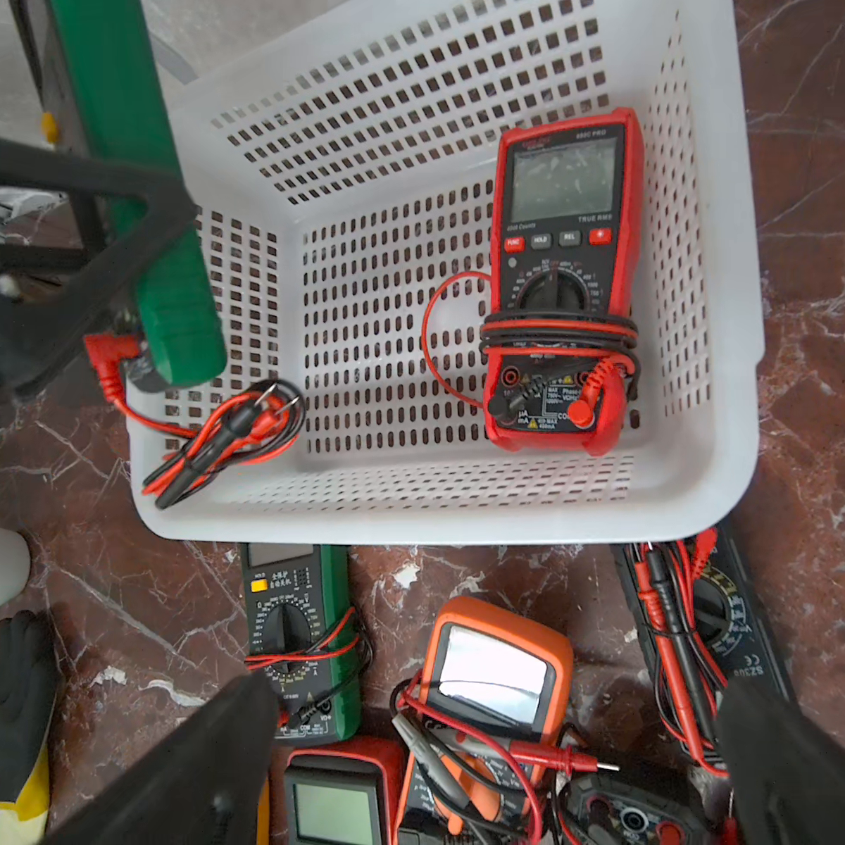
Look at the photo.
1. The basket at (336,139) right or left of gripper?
left
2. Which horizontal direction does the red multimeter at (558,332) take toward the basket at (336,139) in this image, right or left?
left
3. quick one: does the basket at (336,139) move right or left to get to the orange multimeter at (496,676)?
right
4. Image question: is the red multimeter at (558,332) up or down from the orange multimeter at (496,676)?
up
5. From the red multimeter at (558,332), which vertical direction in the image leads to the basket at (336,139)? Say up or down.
up
